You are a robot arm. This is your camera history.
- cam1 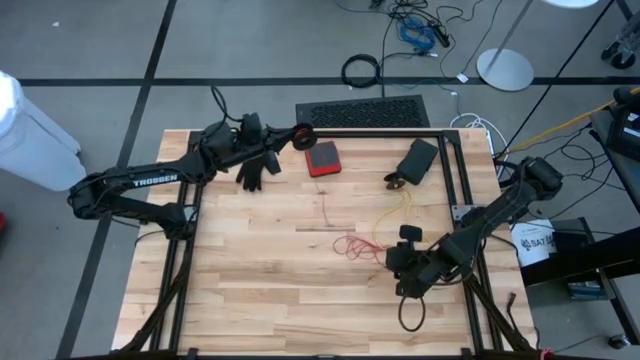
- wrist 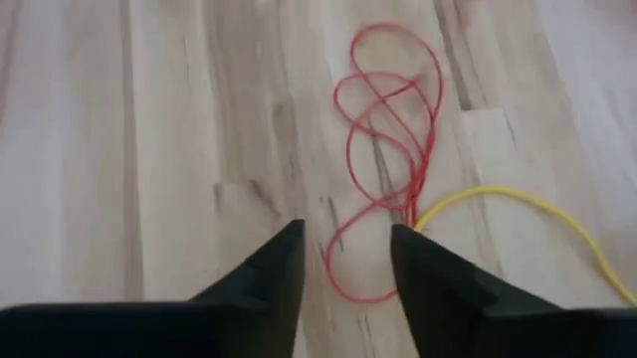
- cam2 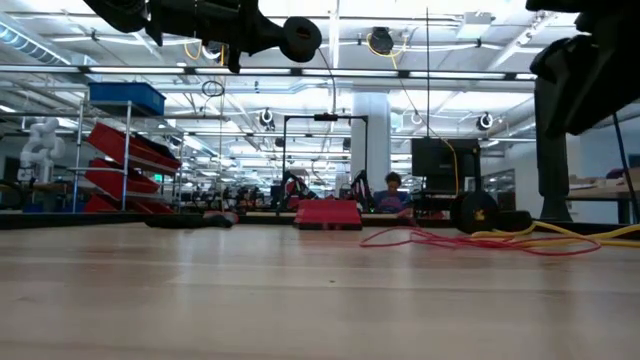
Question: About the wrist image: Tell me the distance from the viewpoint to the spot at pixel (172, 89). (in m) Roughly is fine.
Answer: about 0.21 m

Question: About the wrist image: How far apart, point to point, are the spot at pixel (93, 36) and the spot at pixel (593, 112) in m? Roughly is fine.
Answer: about 0.37 m

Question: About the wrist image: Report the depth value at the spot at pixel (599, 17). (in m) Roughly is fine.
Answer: about 0.26 m

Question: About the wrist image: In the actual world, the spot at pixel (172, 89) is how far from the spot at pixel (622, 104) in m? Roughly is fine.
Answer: about 0.33 m

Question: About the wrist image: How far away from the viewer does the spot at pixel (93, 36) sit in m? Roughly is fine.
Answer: about 0.21 m

